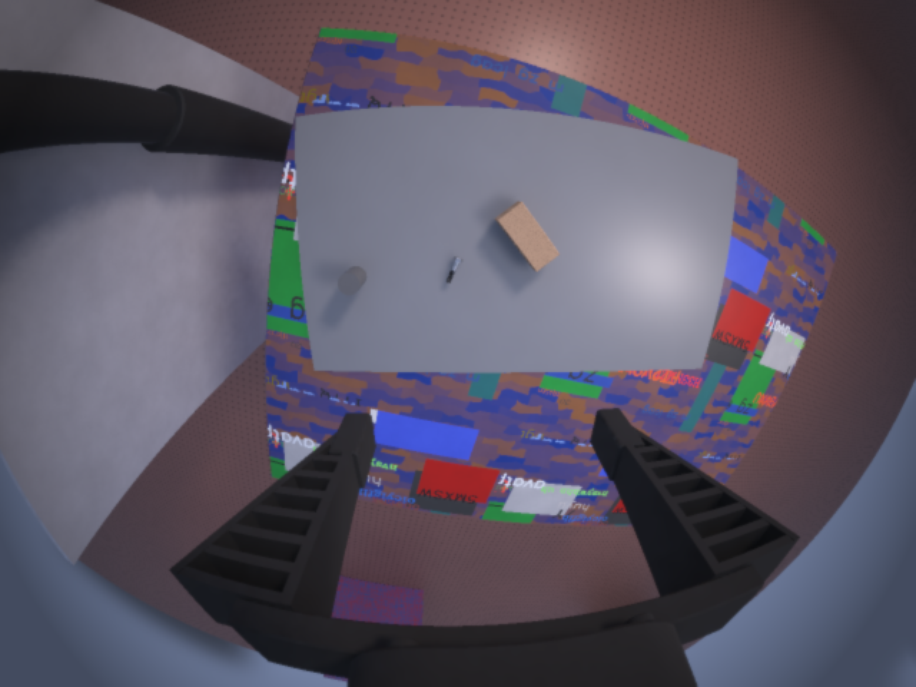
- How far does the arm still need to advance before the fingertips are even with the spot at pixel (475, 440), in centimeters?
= 31.6
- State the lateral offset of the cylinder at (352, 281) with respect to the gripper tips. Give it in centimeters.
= left: 11.3
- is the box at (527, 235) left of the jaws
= no
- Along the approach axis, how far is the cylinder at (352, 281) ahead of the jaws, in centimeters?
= 26.9
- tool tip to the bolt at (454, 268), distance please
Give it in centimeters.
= 29.9
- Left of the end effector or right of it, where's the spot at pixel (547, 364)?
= right
